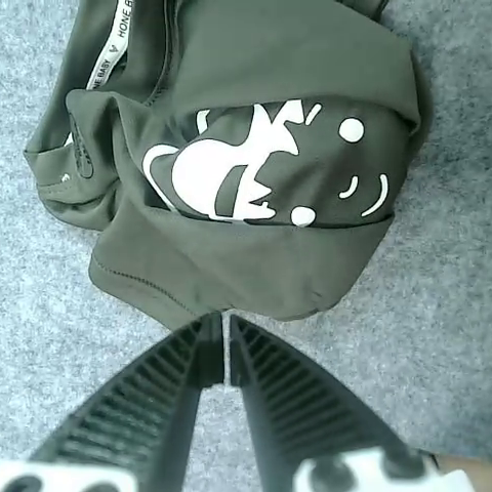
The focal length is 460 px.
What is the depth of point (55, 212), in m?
0.251
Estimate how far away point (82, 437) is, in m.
0.084
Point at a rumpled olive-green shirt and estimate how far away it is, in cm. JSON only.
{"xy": [261, 72], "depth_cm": 19.6}
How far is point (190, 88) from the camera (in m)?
0.210
